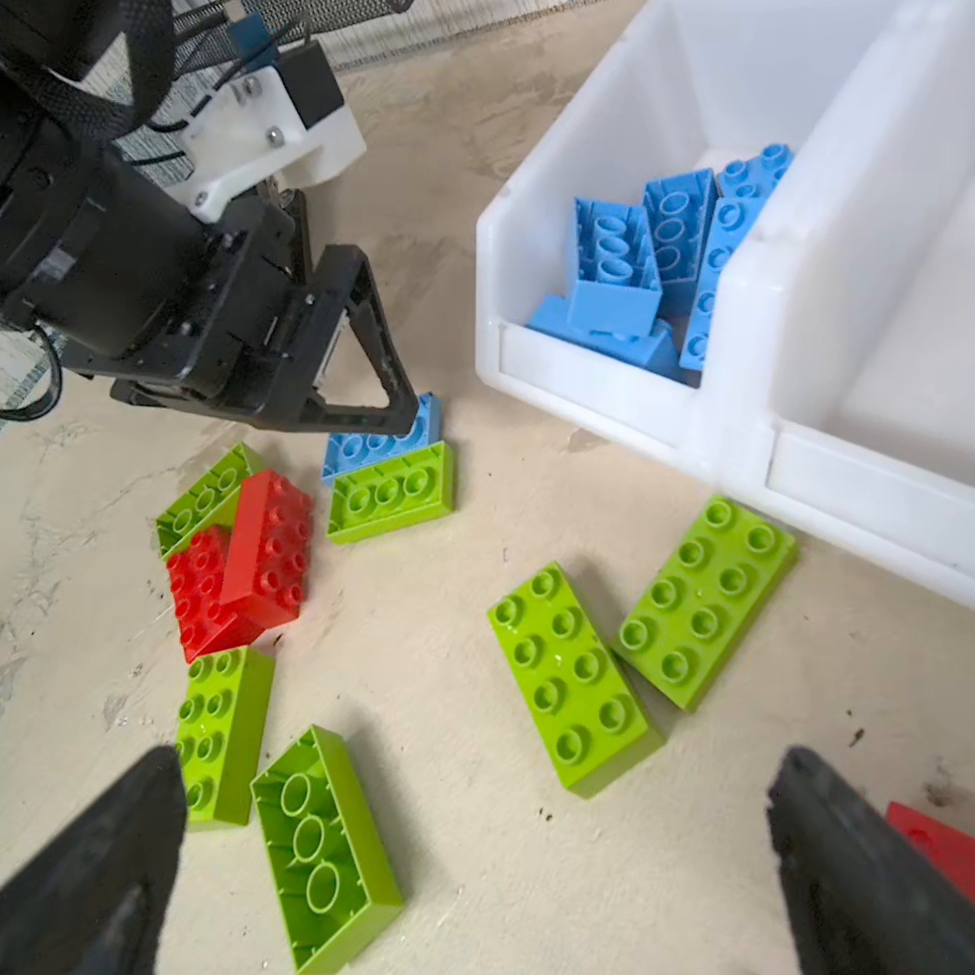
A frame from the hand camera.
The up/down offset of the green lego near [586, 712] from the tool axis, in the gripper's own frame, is 3.4 inches down.
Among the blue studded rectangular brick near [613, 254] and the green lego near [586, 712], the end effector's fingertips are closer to the green lego.
